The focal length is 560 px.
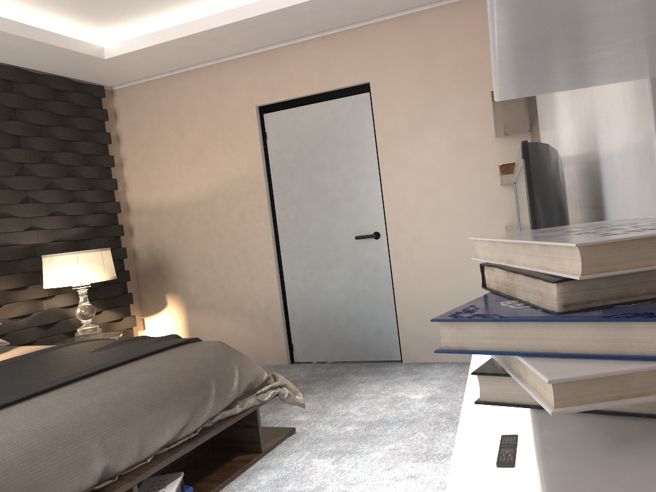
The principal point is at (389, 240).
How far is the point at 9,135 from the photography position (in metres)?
4.04

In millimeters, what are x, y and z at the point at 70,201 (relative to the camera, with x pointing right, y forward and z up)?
(-2529, 4465, 308)

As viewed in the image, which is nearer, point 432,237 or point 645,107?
point 645,107

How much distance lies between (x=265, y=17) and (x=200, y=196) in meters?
1.69

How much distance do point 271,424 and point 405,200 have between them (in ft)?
5.88

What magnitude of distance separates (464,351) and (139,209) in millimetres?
5154

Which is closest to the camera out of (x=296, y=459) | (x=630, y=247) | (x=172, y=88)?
(x=630, y=247)

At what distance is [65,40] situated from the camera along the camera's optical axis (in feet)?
12.7

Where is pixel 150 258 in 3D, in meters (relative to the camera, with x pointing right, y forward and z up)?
(-2.13, 5.01, -0.16)

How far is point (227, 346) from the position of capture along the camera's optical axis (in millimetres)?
2851

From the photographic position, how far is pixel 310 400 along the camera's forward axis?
356cm

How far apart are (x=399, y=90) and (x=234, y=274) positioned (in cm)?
203

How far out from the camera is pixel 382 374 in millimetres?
3959

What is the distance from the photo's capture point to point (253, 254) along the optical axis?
4611 mm

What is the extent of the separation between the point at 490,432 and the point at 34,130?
13.5 ft

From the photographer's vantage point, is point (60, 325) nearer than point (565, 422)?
No

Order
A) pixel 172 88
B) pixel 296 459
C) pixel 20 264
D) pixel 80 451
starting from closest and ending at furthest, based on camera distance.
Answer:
pixel 80 451
pixel 296 459
pixel 20 264
pixel 172 88

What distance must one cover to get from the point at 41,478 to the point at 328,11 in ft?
10.2

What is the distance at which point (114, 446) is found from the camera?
6.57 feet

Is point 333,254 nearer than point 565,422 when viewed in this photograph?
No

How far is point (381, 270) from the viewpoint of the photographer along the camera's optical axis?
4.27 metres

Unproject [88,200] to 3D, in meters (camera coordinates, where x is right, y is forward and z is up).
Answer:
(-2.46, 4.61, 0.33)

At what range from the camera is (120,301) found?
4.81 m
